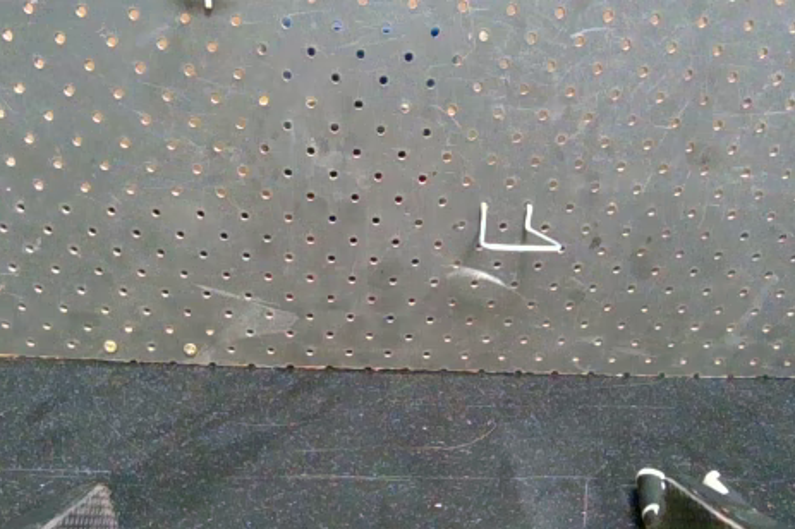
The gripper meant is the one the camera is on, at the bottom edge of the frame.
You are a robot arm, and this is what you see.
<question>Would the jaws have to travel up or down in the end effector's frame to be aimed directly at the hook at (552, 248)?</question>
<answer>down</answer>
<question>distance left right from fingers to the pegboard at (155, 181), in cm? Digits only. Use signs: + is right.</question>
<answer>-13.3</answer>
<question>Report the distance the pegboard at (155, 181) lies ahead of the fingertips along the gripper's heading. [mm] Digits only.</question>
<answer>246</answer>
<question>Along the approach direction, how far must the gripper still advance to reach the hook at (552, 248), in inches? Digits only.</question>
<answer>9.8</answer>
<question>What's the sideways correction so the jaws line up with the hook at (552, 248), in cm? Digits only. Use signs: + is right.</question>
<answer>+10.1</answer>
